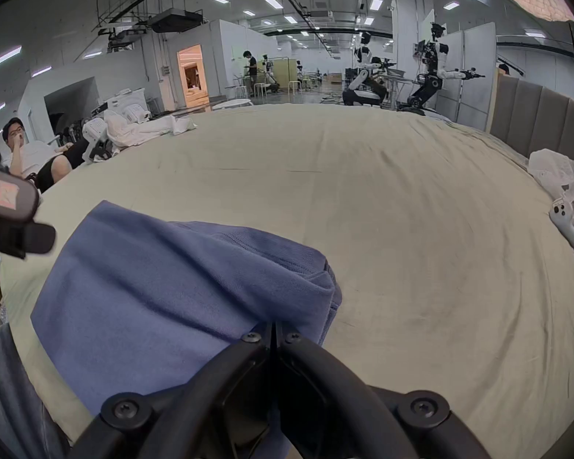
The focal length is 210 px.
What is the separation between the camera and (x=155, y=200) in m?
0.255

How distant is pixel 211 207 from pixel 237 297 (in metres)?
0.148

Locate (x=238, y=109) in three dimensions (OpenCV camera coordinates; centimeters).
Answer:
(-22.3, -57.0, 86.3)

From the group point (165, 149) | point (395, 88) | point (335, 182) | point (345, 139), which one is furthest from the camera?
point (395, 88)

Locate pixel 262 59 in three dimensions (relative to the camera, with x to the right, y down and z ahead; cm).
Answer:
(-71.5, -537.6, 512.8)

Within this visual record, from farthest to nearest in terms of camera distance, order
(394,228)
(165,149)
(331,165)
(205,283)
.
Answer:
(165,149), (331,165), (394,228), (205,283)

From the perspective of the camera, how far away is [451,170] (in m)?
0.300

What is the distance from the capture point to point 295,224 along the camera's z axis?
8.09 inches

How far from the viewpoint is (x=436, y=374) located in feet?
0.312

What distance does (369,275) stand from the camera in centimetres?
15.8

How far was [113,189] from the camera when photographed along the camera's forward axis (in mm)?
307

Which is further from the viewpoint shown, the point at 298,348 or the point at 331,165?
the point at 331,165

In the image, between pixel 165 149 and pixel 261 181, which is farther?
pixel 165 149

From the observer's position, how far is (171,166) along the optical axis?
349mm

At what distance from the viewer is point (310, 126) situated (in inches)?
19.05

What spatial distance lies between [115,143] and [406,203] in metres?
0.876

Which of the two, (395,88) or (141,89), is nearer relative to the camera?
(141,89)

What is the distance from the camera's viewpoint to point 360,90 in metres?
3.213

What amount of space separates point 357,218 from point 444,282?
10.7 cm

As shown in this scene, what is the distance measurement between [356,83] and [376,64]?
22.15 inches

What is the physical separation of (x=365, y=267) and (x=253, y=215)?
0.124m

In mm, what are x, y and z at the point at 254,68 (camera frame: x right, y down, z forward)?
(-963, -5098, 5255)

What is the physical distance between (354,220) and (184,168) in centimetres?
29.7
